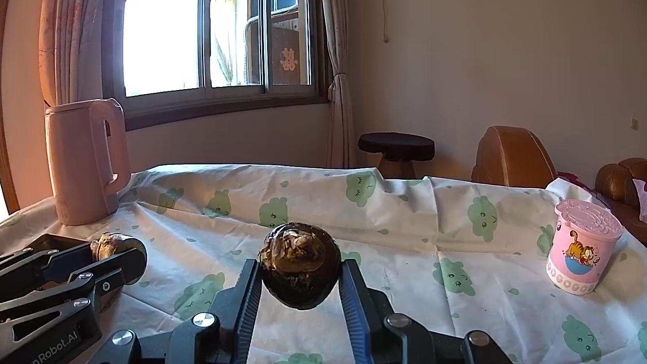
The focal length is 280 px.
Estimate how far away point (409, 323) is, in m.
0.073
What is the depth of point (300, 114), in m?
2.056
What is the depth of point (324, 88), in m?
2.260
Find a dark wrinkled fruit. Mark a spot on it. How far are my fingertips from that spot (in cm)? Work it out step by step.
Where the fingertips would meet: at (300, 271), depth ≈ 12.9 cm
Dark wrinkled fruit: at (298, 255), depth ≈ 11.1 cm
Forward = object depth - fingertip depth = 11.1 - 12.9 = -1.8 cm
Right of the fingertips ≈ -0.1 cm
Down from the fingertips ≈ -1.2 cm
Total distance = √(forward² + right² + down²) = √((-1.8)² + (-0.1)² + (-1.2)²) = 2.2 cm
